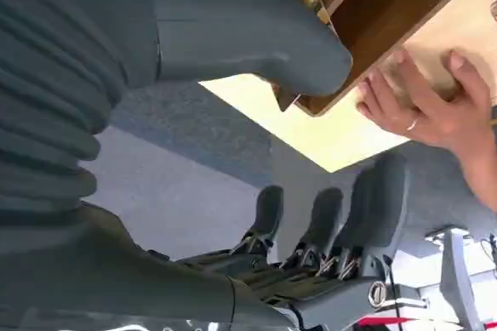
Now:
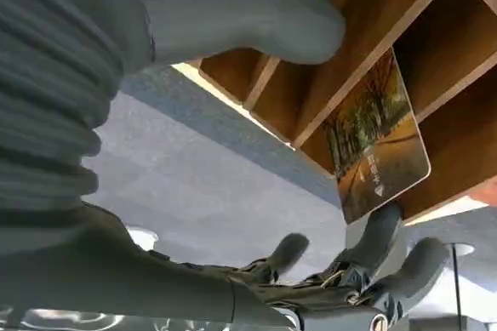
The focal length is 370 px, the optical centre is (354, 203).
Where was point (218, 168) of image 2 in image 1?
[127, 159]
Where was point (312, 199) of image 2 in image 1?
[236, 184]
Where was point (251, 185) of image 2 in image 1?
[167, 175]
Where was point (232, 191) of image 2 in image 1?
[147, 183]
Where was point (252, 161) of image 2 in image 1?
[165, 148]
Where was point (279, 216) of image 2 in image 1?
[202, 206]
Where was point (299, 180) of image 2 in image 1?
[220, 165]
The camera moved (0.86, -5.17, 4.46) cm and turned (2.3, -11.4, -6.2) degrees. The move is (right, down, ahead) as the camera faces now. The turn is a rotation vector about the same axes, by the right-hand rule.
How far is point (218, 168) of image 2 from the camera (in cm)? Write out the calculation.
Same point in image 1: (127, 159)
Lens distortion: small
Without the rotation = (127, 159) rotated by (-2.3, 11.4, 6.2) degrees = (224, 159)
Parallax in y = 159 - 168 = -9 px, too small to triangulate
Depth ≈ 193.7 cm
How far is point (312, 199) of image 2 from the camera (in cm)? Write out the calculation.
Same point in image 1: (236, 184)
Lens distortion: small
Without the rotation = (236, 184) rotated by (-2.3, 11.4, 6.2) degrees = (315, 191)
Parallax in y = 191 - 199 = -8 px, too small to triangulate
Depth ≈ 225.5 cm
